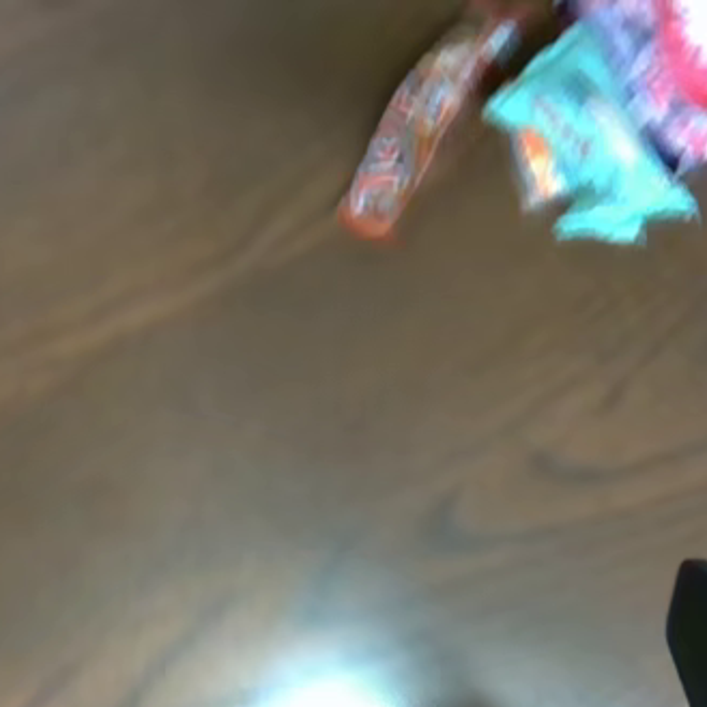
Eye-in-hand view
**Should the TCP slide left or right to align with the teal packet?**
To reach the teal packet, the hand has to go right.

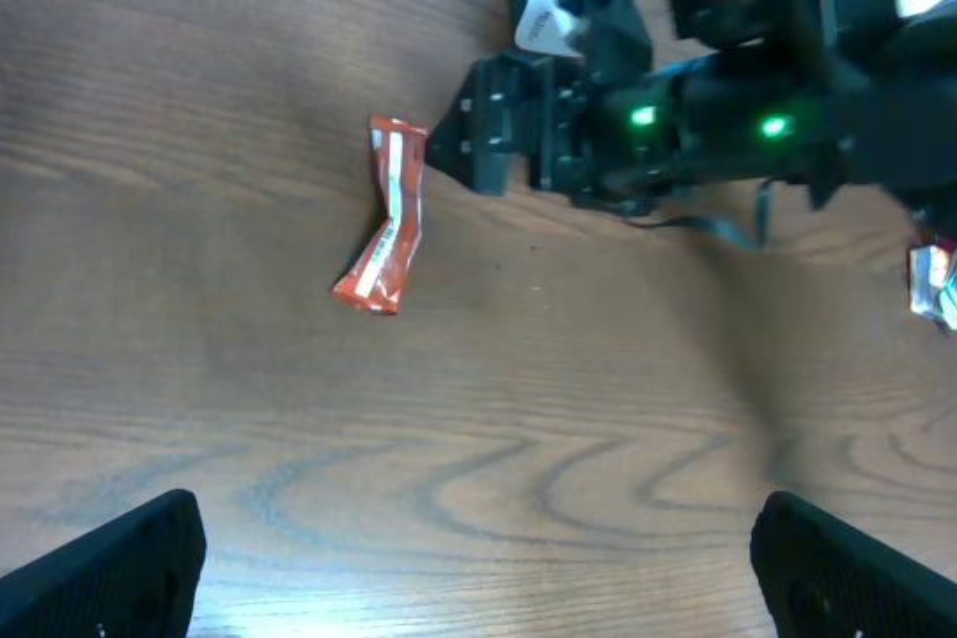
**Should the TCP slide left or right to align with the orange packet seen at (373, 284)?**
To reach the orange packet, the hand has to go left.

